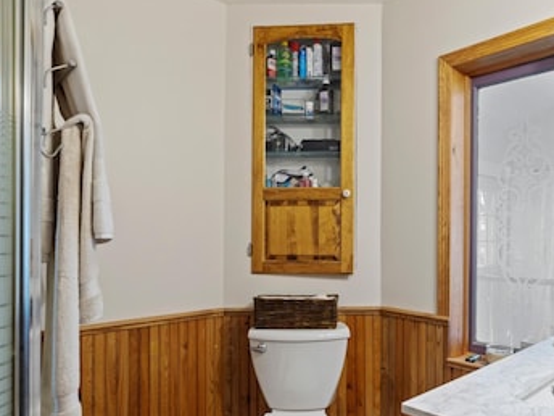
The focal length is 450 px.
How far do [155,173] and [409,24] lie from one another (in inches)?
53.7

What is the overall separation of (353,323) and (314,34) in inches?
56.6

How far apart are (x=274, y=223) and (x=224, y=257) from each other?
0.31m

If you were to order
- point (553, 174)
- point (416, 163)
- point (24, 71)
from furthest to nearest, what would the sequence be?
point (416, 163) > point (553, 174) > point (24, 71)

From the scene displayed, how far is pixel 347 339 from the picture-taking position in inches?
76.9

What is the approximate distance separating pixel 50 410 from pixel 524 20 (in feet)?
6.82

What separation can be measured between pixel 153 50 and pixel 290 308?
1.31 metres

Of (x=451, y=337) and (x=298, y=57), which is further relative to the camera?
(x=298, y=57)

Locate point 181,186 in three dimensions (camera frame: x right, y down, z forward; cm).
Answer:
(-43, -9, 224)

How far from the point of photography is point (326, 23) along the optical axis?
2330 millimetres

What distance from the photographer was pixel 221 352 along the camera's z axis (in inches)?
89.2

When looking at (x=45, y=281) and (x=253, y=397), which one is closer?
(x=45, y=281)

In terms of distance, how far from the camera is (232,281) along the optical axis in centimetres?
232

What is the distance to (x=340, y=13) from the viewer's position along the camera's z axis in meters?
2.32

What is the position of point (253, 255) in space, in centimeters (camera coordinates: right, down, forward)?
(-10, 24, 229)

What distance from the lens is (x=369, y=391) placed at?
210cm

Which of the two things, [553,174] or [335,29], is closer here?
[553,174]

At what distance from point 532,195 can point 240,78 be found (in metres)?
1.51

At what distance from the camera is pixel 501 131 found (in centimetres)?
191

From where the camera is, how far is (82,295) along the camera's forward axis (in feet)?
4.58

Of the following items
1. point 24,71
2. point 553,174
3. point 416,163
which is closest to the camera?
point 24,71

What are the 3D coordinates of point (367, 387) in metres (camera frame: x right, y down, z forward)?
(0.45, 0.88, 2.11)

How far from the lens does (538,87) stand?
177 cm
